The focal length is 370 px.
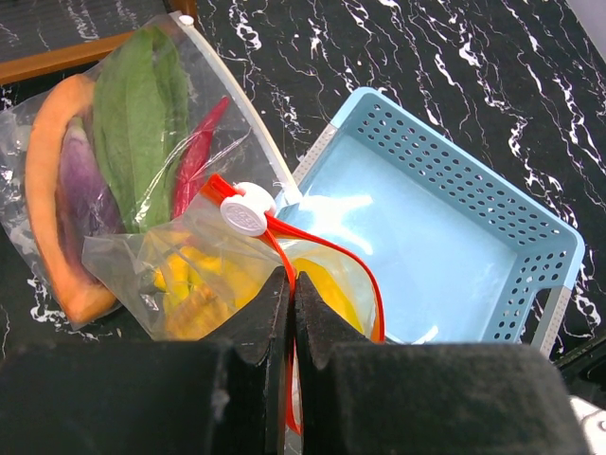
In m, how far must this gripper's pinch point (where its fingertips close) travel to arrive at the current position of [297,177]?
0.206

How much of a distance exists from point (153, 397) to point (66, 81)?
17.44 inches

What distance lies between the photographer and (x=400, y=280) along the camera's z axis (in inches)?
16.68

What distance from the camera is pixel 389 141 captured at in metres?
0.428

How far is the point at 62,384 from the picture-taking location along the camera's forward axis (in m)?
0.031

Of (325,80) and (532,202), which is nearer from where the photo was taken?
(532,202)

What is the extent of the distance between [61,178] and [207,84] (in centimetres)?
16.6

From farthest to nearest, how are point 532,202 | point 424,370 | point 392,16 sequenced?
1. point 392,16
2. point 532,202
3. point 424,370

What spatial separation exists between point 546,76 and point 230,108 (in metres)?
0.492

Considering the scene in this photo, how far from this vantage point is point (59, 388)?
0.030m

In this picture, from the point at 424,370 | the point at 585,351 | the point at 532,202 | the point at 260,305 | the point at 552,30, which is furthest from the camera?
the point at 552,30

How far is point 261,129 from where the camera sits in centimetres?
36.4

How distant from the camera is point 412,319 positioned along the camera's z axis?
0.415 meters

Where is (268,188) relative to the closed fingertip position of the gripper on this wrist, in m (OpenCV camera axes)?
(-0.023, -0.057, 0.189)

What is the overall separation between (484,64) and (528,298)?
0.343 metres

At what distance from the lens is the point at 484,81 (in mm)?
528

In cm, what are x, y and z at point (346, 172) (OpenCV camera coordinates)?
(6.0, -6.9, 44.5)

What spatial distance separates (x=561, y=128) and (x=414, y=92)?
23.3 centimetres

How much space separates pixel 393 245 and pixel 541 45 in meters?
0.426

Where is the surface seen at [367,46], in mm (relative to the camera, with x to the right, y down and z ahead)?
(98, -250, 503)

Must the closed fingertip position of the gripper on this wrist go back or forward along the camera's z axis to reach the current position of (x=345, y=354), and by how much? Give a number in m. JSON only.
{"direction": "back", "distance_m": 0.117}

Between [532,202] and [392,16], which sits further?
[392,16]

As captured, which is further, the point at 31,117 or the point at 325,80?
the point at 325,80

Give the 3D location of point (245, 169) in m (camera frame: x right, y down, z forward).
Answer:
(-0.048, -0.058, 0.356)

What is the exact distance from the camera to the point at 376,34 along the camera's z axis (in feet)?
1.679

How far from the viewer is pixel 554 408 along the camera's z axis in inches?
1.16

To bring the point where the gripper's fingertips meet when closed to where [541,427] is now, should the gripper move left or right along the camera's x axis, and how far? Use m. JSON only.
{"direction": "right", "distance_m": 0.021}
